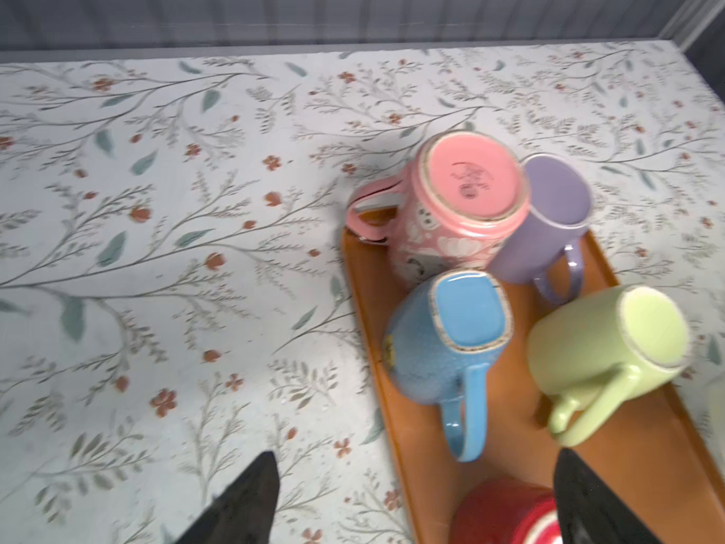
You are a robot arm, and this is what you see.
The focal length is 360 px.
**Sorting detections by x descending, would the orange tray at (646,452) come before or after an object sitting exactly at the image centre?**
before

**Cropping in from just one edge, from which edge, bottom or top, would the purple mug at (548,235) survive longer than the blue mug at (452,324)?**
bottom

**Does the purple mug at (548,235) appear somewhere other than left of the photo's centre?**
yes

